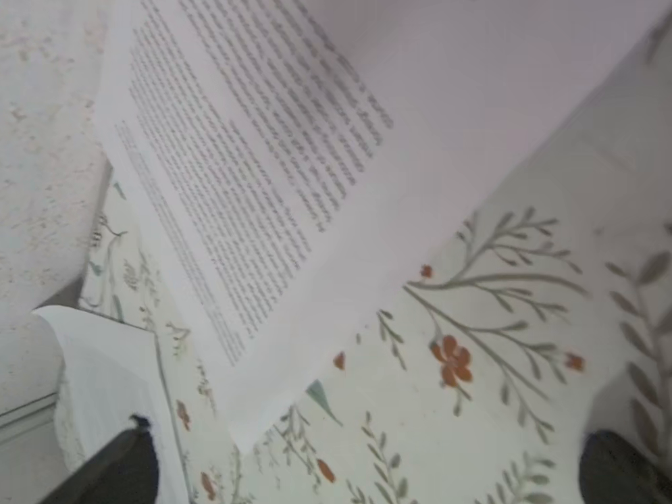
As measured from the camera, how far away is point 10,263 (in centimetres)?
41.7

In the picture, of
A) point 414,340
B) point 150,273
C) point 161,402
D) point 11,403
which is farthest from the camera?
point 11,403

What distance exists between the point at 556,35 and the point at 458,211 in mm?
43

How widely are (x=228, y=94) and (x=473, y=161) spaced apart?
106 mm

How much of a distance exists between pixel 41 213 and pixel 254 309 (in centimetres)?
27.8

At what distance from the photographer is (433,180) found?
112 millimetres

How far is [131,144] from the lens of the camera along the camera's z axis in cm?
25.4

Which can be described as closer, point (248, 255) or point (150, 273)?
point (248, 255)

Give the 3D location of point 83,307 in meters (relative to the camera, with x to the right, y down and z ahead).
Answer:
(-0.216, 0.041, 0.419)

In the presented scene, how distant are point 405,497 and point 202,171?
5.59 inches

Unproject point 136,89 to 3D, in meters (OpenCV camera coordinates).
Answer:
(-0.100, -0.078, 0.232)

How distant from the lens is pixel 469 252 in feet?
0.358

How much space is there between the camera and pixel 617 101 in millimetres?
77

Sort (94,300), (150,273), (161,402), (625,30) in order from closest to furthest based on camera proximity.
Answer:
(625,30), (150,273), (161,402), (94,300)

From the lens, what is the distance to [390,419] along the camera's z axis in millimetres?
146

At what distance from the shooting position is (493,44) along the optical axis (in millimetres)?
91

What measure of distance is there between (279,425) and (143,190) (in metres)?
0.138

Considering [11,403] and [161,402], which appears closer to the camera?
[161,402]

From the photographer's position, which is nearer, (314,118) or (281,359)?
(314,118)

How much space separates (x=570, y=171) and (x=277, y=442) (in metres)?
0.167

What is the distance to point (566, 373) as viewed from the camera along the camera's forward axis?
0.323ft

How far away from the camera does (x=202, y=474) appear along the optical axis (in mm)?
286

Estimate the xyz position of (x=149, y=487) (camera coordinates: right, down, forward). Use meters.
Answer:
(-0.038, 0.045, 0.103)
